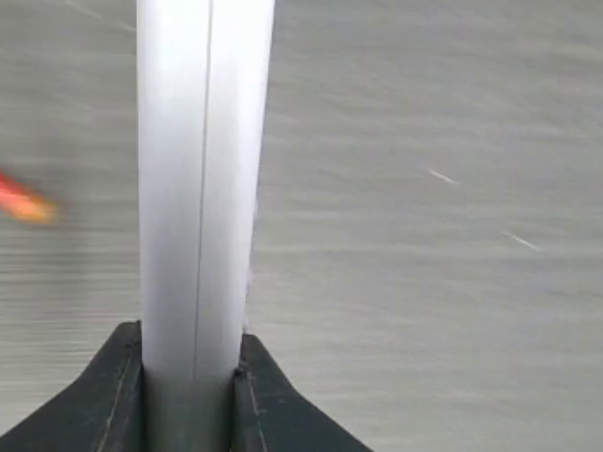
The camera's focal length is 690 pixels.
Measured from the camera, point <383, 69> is 0.302m away.
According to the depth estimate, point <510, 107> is 0.321m from the camera.
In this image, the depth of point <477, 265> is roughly 0.317m.
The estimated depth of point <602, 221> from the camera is 0.336m.
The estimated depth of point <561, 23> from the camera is 0.328m.
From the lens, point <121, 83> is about 0.268m away.
